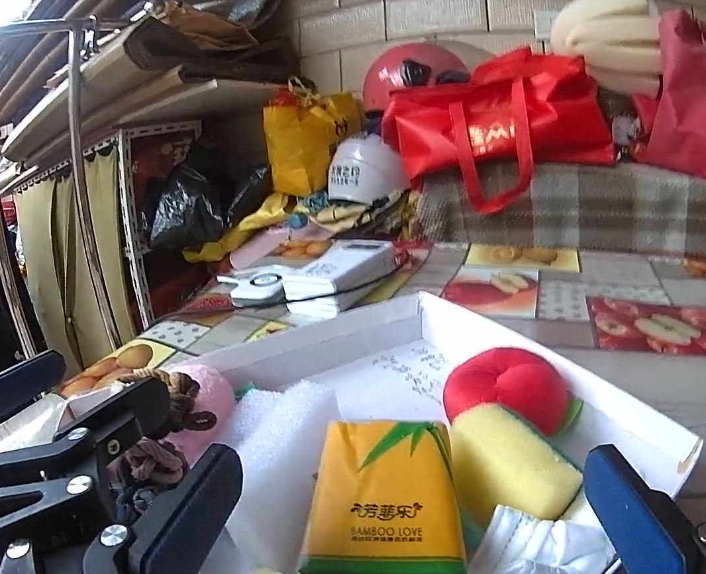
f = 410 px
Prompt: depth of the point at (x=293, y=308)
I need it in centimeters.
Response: 43.5 centimeters.

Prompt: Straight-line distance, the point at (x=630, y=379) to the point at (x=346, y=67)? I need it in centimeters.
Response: They're about 106.8 centimeters apart.

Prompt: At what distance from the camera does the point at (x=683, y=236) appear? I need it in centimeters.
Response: It's roughly 50.0 centimeters from the lens.

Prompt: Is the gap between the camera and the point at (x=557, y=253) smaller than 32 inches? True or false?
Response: true

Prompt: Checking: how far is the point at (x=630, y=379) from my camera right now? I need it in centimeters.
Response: 24.3 centimeters, roughly.

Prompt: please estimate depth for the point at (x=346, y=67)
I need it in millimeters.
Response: Somewhere near 1032 millimeters.

